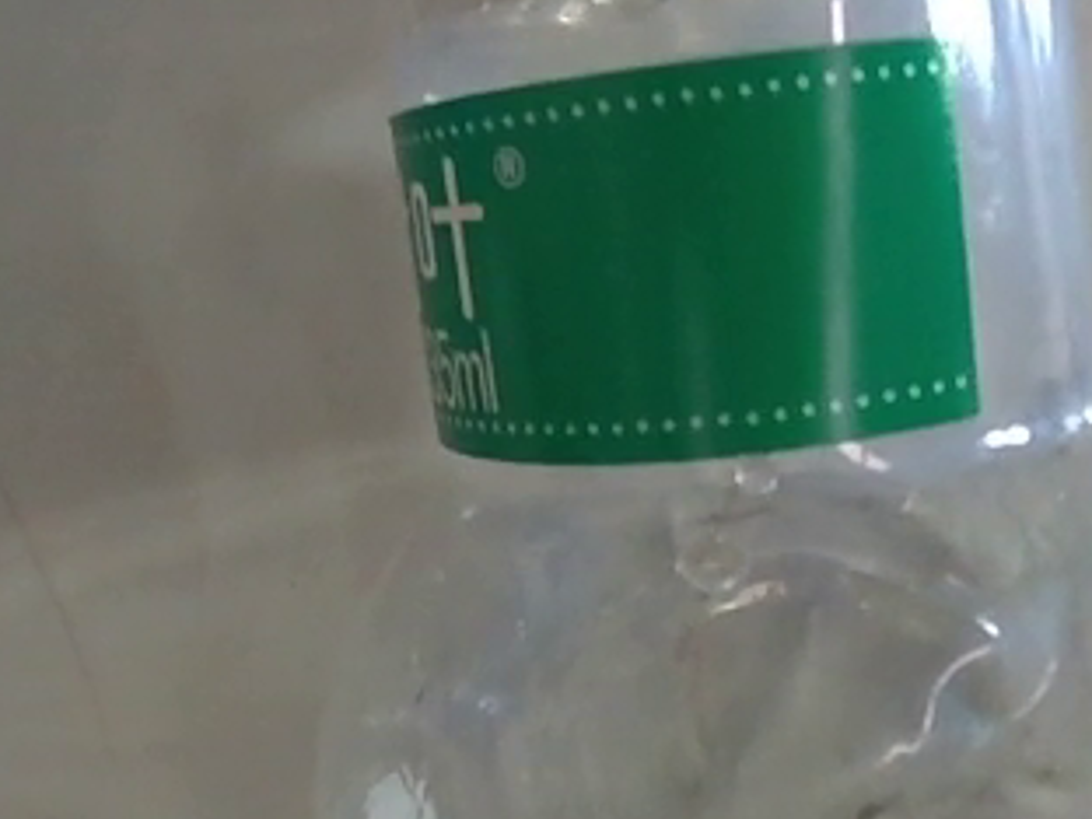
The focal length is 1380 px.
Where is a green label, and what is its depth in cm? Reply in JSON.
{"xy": [680, 264], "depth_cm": 6.4}
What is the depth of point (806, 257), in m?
0.065
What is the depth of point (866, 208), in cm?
6.5
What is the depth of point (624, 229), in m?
0.065
